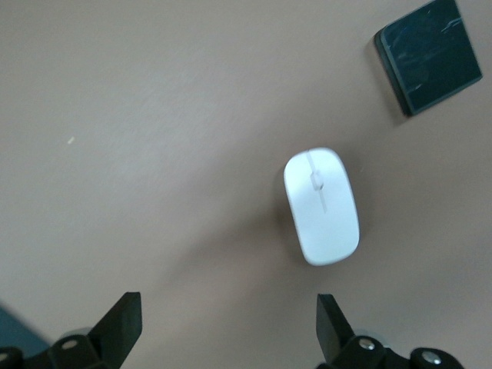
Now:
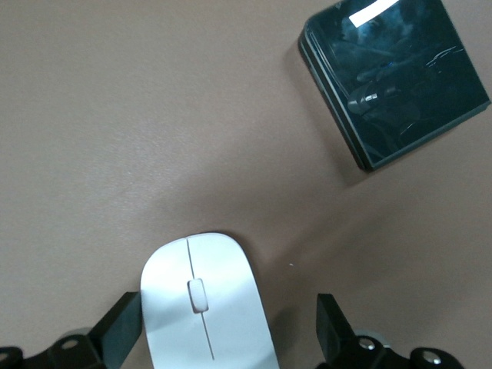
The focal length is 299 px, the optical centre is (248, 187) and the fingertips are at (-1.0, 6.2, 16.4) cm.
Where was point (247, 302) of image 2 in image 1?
[341, 185]
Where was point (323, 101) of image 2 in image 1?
[385, 75]
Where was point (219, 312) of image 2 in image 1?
[327, 189]
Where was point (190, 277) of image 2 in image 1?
[311, 171]
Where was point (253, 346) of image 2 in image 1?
[345, 207]
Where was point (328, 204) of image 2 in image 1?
[384, 135]
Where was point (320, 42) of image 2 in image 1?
[390, 42]
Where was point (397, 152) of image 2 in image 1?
[427, 105]
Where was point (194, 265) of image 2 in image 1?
[313, 164]
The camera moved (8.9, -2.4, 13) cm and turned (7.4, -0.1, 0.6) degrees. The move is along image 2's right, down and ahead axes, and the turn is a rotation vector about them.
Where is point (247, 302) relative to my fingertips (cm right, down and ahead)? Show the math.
Match in image 1: (341, 185)
Lens distortion: small
Without the rotation = (341, 185) rotated by (-7.4, 0.1, -0.6) degrees = (342, 223)
Parallax in x = 342 - 247 = 95 px
Pixels from centre = 342 - 248 = 94 px
Depth = (focal length * move right - pixels from centre * move ahead) / parallax = (299 * 8.9 - 94 * 13) / 95 = (2661.1 - 1222) / 95 = 1439.1 / 95 = 15.1 cm
Right of the camera = (x - centre x) * depth / focal length = (247 - 248) * 15.1 / 299 = -0.1 cm
Down from the camera = (y - centre y) * depth / focal length = (302 - 187) * 15.1 / 299 = 5.8 cm
From the fingertips = (right, down, depth) - fingertips = (-0.1, 5.8, 15.1) - (-1.0, 6.2, 16.4) = (0.9, -0.4, -1.3) cm
Between the fingers? yes
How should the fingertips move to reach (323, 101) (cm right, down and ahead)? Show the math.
Match in image 1: (385, 75)
Lens distortion: small
Without the rotation = (385, 75) rotated by (-7.4, 0.1, -0.6) degrees = (379, 116)
Parallax in x = 379 - 323 = 56 px
Pixels from centre = 379 - 248 = 131 px
Depth = (focal length * move right - pixels from centre * move ahead) / parallax = (299 * 8.9 - 131 * 13) / 56 = (2661.1 - 1703) / 56 = 958.1 / 56 = 17.1 cm
Right of the camera = (x - centre x) * depth / focal length = (323 - 248) * 17.1 / 299 = 4.3 cm
Down from the camera = (y - centre y) * depth / focal length = (101 - 187) * 17.1 / 299 = -4.9 cm
From the fingertips = (right, down, depth) - fingertips = (4.3, -4.9, 17.1) - (-1.0, 6.2, 16.4) = (5.3, -11.1, 0.7) cm
Between the fingers? no
